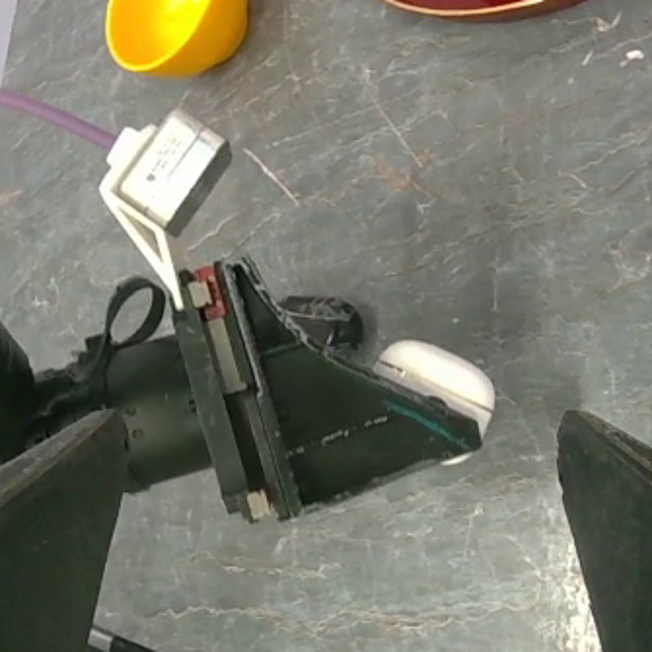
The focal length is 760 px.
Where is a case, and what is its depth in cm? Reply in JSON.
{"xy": [436, 386], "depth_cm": 31.2}
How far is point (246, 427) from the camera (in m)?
0.279
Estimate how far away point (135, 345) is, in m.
0.300
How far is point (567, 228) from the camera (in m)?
0.370
